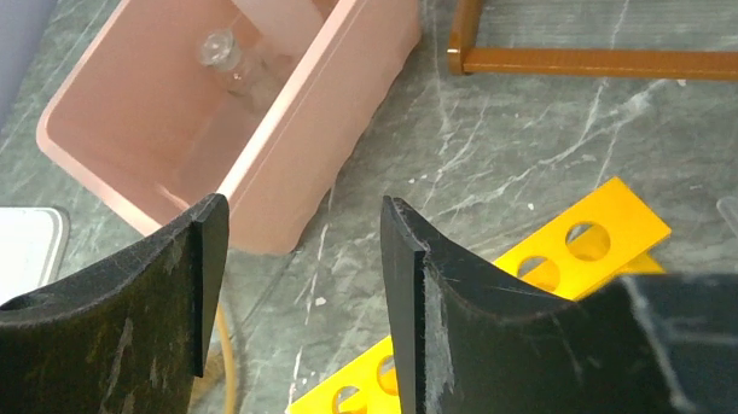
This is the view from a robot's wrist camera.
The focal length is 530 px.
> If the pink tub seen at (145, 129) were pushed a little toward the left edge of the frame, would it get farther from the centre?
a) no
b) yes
b) yes
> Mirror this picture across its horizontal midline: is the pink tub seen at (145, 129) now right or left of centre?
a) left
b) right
a) left
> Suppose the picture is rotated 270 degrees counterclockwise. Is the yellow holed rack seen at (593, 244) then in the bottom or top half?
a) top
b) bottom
b) bottom
